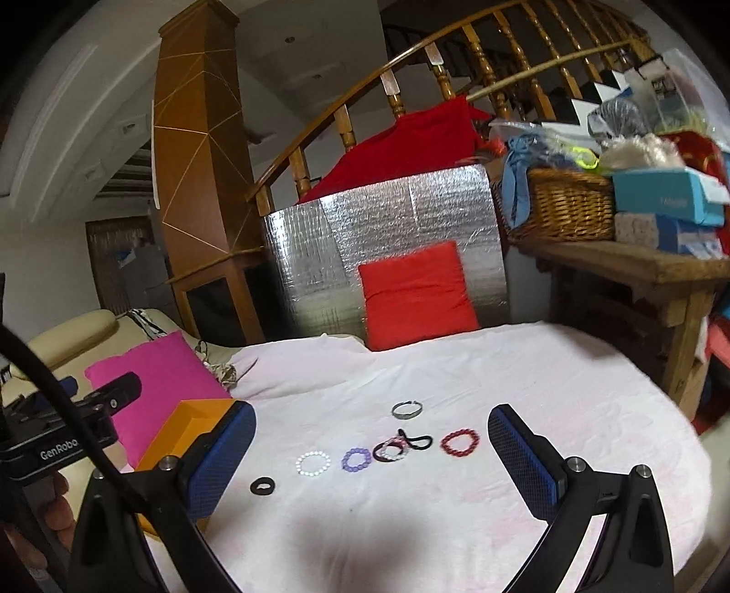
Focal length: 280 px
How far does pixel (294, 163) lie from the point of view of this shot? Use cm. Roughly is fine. 113
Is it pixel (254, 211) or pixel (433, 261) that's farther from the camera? pixel (254, 211)
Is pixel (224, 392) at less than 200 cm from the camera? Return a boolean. true
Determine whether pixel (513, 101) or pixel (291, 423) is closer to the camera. pixel (291, 423)
